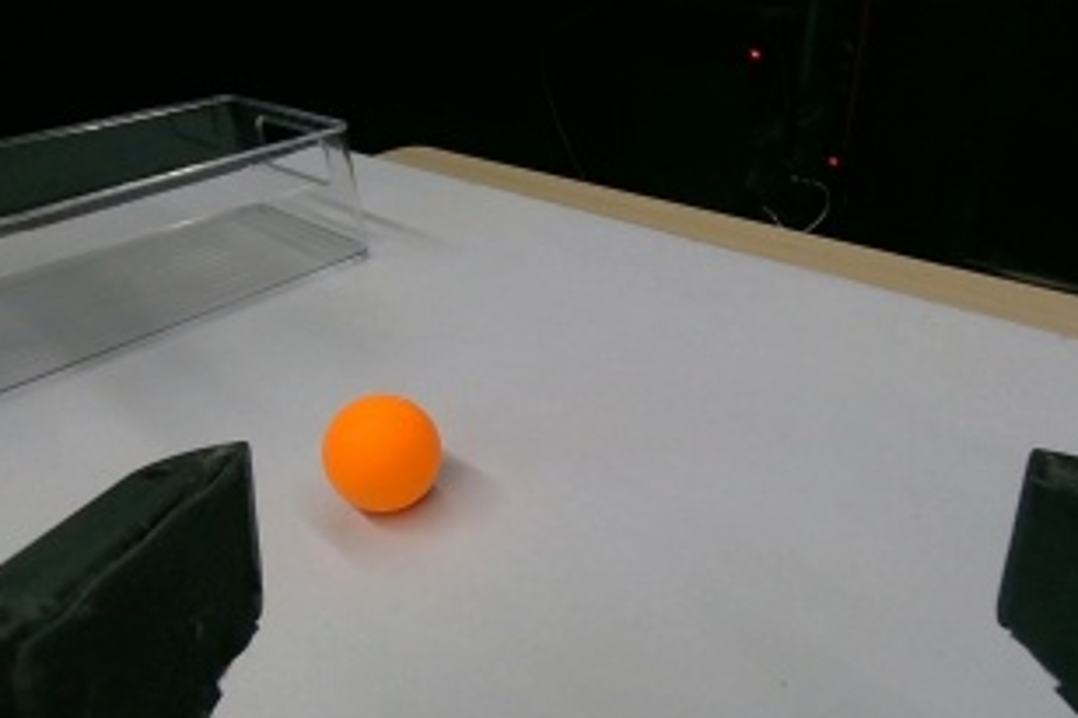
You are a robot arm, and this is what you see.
Is a finger opening of 0.02m too small for the ball seen at (383, 453)? Yes or no? yes
Taking the ball seen at (383, 453) as the fixed target, in which direction, right or left, must the tray seen at (75, 155) travel within the frame? right
Using the ball seen at (383, 453) as the baseline, is the tray seen at (75, 155) farther from the camera or closer to it? farther
Up or down in the image: which way must the ball seen at (383, 453) move to reach the tray seen at (75, 155)? up
